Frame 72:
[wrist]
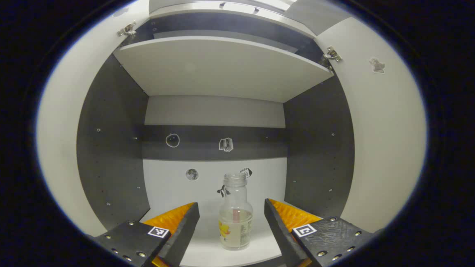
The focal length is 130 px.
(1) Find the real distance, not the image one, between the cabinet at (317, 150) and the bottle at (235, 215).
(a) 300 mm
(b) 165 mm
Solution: a
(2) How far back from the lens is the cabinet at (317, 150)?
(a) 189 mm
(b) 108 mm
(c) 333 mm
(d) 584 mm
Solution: c
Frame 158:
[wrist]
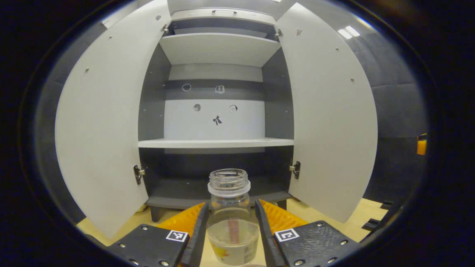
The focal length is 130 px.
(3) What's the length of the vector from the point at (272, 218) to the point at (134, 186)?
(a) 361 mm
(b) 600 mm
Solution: a
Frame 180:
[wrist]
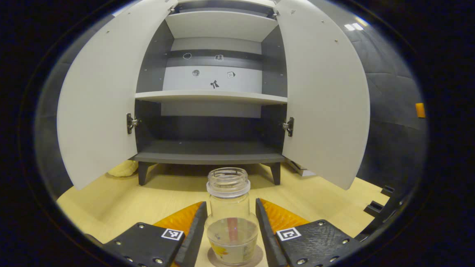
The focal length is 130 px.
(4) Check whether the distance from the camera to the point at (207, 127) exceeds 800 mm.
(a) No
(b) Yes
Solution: a
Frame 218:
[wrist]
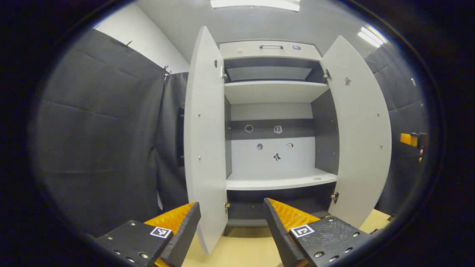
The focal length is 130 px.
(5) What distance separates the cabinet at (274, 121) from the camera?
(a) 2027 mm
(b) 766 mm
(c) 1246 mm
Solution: b
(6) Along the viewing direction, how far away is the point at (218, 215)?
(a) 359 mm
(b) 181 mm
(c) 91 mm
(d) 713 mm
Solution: a
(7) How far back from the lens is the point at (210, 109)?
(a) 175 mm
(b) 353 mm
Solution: b
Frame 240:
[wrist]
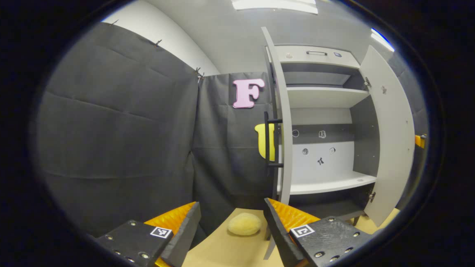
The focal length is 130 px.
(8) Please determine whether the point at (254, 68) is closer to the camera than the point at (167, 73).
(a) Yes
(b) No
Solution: b
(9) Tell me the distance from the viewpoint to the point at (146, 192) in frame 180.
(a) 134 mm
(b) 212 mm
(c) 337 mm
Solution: c
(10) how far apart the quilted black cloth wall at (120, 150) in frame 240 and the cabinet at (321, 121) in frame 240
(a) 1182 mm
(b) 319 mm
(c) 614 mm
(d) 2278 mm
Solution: a
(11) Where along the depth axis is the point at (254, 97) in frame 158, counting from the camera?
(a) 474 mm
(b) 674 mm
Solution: b
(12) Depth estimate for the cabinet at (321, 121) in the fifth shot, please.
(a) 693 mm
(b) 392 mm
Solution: a
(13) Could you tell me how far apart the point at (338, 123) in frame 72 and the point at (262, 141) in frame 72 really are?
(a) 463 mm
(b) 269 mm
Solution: b
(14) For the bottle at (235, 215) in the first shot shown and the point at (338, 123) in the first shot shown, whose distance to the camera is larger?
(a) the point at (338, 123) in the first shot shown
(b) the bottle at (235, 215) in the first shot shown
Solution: a
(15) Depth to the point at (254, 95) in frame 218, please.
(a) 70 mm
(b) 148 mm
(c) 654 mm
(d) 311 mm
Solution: c
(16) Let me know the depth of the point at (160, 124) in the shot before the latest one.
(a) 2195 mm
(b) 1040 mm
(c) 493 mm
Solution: b
